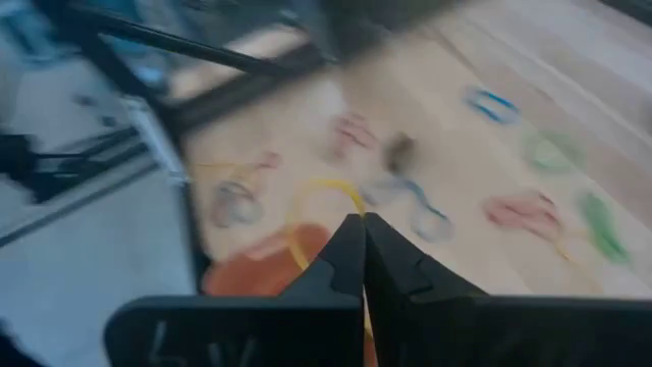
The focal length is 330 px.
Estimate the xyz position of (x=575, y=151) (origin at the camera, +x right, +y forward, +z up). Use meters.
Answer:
(0.315, 0.415, 0.042)

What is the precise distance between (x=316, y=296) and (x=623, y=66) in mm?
614

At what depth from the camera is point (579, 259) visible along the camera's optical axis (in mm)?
350

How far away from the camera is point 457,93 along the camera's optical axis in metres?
0.51

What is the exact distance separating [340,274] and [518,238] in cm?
37.7

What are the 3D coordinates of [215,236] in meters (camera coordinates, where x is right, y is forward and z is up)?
(-0.153, 0.468, -0.072)

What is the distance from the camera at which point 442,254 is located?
385 millimetres

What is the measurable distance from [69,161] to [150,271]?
287 mm

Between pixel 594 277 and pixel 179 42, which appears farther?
pixel 179 42

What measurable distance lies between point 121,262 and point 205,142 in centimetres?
22.7

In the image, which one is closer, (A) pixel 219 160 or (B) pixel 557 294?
(B) pixel 557 294

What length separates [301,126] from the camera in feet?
1.78

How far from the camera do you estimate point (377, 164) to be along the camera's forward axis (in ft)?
1.54

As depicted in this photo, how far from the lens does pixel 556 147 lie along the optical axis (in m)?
0.42

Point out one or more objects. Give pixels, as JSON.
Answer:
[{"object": "yellow rubber band", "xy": [317, 208]}]

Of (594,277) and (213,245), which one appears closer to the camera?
(594,277)

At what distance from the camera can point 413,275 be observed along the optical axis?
6.9 centimetres

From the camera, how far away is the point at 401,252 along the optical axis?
0.08 metres
